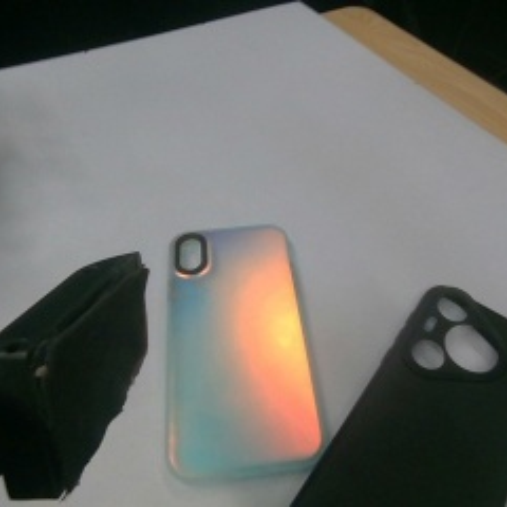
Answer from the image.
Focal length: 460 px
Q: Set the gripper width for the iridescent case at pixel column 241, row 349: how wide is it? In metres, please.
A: 0.075 metres
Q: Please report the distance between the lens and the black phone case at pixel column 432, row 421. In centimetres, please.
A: 22.0 centimetres
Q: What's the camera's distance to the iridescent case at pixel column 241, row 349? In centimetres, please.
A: 24.9 centimetres
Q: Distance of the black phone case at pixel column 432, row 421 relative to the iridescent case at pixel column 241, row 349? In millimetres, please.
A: 103 millimetres
